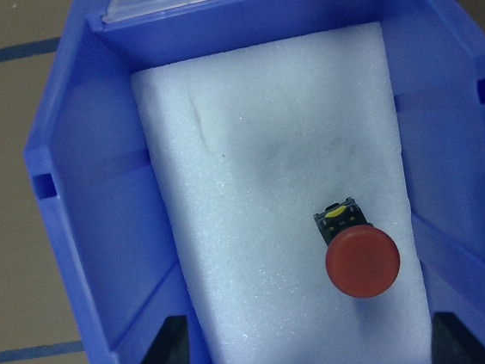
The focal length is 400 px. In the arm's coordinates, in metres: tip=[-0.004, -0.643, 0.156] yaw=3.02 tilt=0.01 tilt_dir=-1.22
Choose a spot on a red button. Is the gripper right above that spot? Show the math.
Red button: at (361, 259)
Where the gripper would land: (296, 245)
Error right in the image ≈ 0.031 m
Error up in the image ≈ 0.013 m (measured parallel to the ground, though from here the point appears below the landing spot)
Image right, in the arm's axes = (cos(yaw), sin(yaw)) = (cos(3.02), sin(3.02)) = (-0.993, 0.121)
Image up, in the arm's axes = (-sin(yaw), cos(yaw)) = (-0.121, -0.993)
Move = error right × image right + error up × image up = 0.031 × (-0.993, 0.121) + 0.013 × (-0.121, -0.993) = (-0.032, -0.009) m
New position = tip + move = (-0.004, -0.643) + (-0.032, -0.009) = (-0.036, -0.652) m
Distance to move = √((-0.032)² + (-0.009)²) = 0.033 m
Lined up (within 0.02 m)? 0.033 ≥ 0.02, so no
